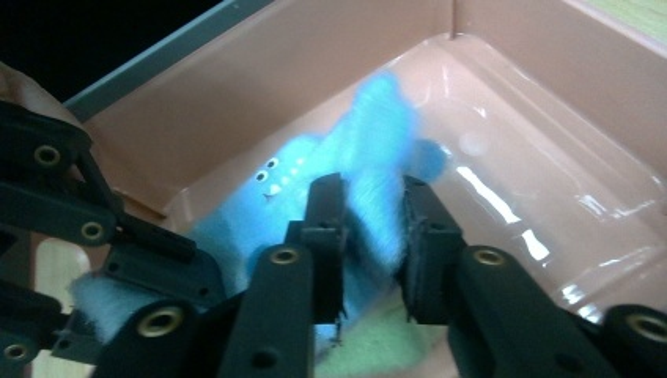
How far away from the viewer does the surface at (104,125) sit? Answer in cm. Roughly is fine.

18 centimetres or so.

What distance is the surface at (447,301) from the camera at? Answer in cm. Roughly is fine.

Roughly 7 centimetres from the viewpoint.

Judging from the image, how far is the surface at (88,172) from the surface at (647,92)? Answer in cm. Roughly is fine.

Close to 20 centimetres.

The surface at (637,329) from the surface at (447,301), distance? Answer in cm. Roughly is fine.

Roughly 3 centimetres in a straight line.

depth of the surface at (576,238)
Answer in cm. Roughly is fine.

About 15 centimetres from the camera.

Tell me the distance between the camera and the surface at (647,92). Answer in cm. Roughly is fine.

14 centimetres, roughly.

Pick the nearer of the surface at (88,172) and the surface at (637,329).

The surface at (637,329) is closer to the camera.

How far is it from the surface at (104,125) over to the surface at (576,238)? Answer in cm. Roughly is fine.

24 centimetres or so.

